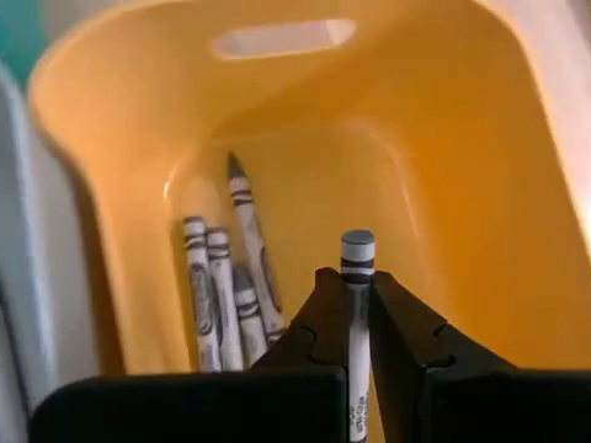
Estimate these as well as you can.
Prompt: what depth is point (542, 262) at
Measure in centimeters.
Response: Point (542, 262) sits about 12.8 cm away.

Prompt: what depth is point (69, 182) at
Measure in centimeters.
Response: Point (69, 182) sits about 11.3 cm away.

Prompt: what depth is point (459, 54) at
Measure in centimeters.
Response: Point (459, 54) sits about 13.6 cm away.

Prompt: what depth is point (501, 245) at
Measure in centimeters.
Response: Point (501, 245) sits about 14.4 cm away.

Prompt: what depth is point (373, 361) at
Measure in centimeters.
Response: Point (373, 361) sits about 8.8 cm away.

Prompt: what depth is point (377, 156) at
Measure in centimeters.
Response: Point (377, 156) sits about 18.8 cm away.

